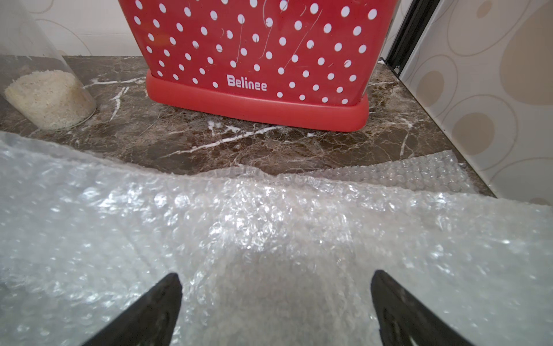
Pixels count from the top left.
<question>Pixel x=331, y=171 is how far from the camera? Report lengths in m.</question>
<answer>Somewhere near 0.205 meters.</answer>
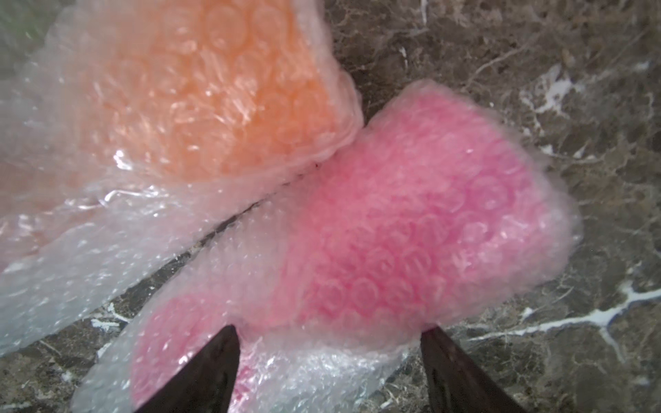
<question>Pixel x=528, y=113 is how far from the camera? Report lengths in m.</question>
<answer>Somewhere near 0.154 meters.</answer>
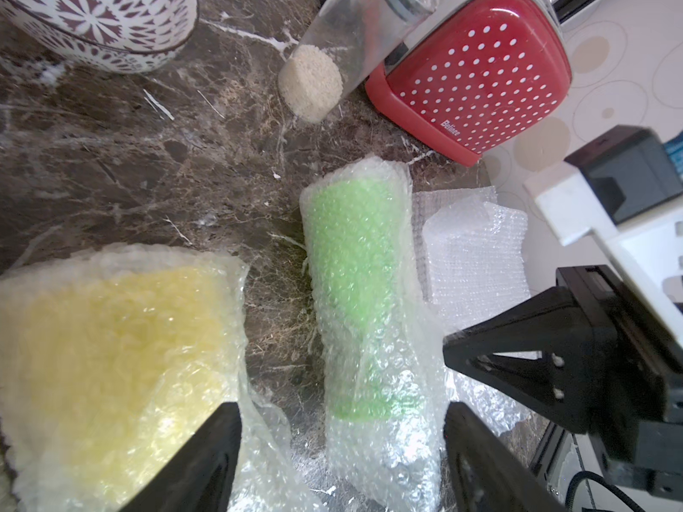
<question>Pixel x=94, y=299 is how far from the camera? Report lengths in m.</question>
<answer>Somewhere near 0.107 meters.</answer>
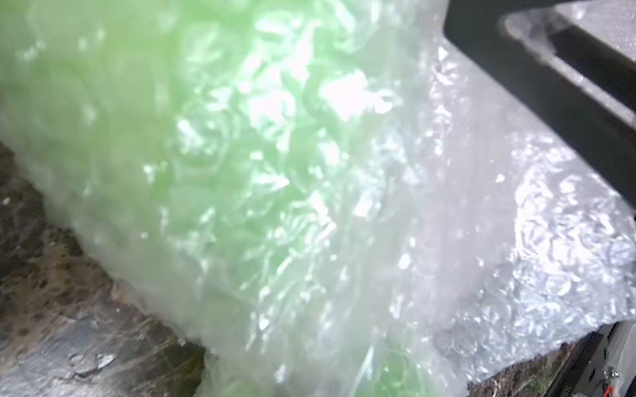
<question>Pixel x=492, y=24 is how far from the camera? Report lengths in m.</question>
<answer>Somewhere near 0.106 meters.</answer>
